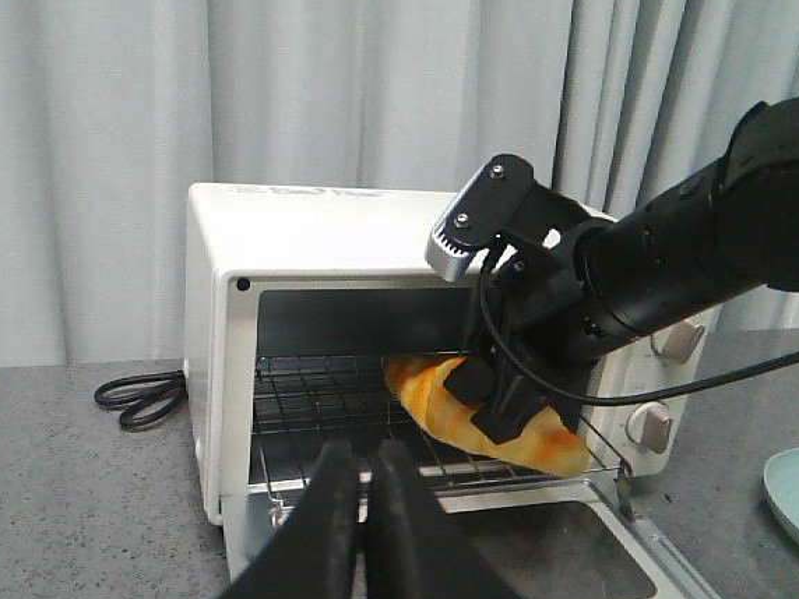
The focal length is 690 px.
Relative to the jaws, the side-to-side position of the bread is one hundred twenty-two millimetres right.
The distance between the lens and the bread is four hundred forty-eight millimetres.
